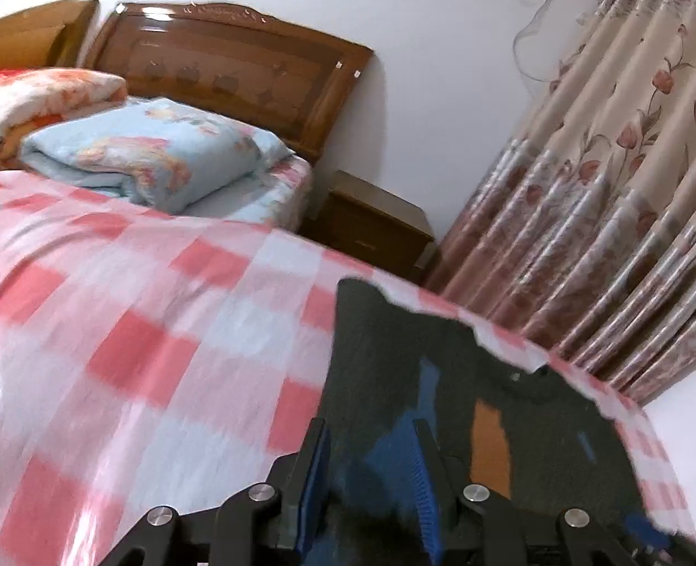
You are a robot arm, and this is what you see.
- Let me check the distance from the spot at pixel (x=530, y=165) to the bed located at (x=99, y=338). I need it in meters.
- 1.407 meters.
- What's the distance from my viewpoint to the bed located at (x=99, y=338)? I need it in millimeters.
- 149 millimeters.
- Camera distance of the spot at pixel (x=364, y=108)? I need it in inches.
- 55.5 inches.
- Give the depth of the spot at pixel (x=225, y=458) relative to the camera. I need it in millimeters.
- 135 millimeters.
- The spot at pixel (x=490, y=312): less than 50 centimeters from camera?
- No.
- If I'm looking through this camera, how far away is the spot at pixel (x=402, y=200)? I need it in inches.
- 63.3 inches.
